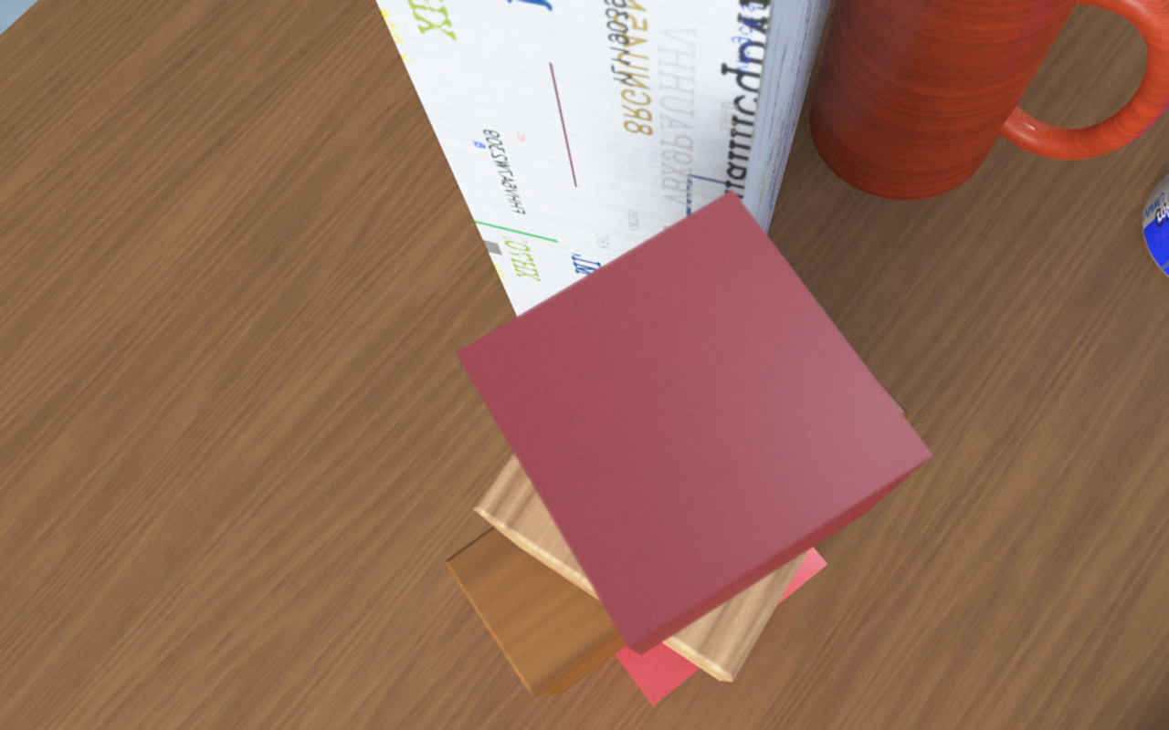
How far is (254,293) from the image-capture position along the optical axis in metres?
0.35

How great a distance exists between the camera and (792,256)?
13.17 inches

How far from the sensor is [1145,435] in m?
0.30

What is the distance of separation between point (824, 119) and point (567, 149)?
19.7 centimetres

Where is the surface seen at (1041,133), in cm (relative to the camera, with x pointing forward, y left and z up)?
(30.6, -14.9, 7.5)

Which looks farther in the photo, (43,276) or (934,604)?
(43,276)

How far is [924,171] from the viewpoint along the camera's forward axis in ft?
1.04

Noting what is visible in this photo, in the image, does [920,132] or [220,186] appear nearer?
[920,132]

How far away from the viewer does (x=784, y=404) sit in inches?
4.18

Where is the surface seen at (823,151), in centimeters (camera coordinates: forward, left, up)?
(34.1, -8.7, 7.8)

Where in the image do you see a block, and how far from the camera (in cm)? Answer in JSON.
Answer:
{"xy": [690, 420], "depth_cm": 10.7}

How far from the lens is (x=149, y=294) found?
35.4 centimetres

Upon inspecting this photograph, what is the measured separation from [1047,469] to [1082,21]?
0.574 feet

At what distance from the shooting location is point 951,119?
11.35 inches

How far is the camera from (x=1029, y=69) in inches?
10.84

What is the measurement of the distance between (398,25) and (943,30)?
0.17m

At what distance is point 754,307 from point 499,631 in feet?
0.34

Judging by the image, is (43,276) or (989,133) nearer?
(989,133)
